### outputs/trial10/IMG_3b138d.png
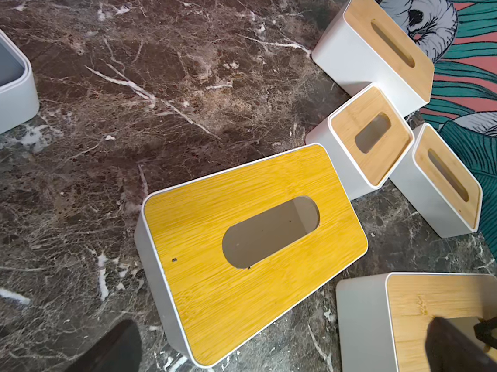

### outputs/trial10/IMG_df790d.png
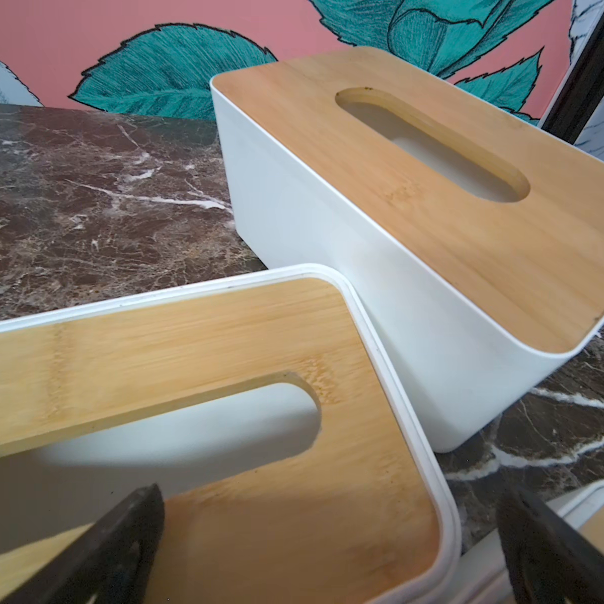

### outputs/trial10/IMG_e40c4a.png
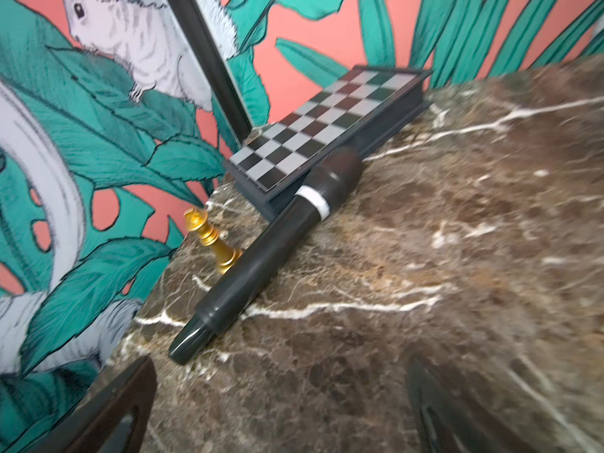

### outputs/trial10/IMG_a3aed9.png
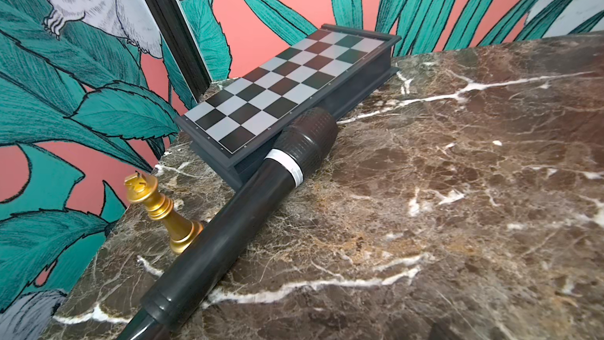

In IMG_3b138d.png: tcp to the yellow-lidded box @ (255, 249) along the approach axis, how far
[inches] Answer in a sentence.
The gripper's remaining advance to be level with the yellow-lidded box @ (255, 249) is 5.2 in.
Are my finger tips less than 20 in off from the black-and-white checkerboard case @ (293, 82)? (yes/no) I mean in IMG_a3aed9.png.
Yes
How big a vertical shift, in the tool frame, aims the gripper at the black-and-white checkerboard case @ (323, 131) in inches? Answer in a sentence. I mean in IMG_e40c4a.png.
In the gripper's frame, the black-and-white checkerboard case @ (323, 131) sits relative to its pointing line, up or down, at 1.6 in up.
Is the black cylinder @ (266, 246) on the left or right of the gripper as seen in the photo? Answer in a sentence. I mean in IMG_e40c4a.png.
To center on the black cylinder @ (266, 246), the arm must translate left.
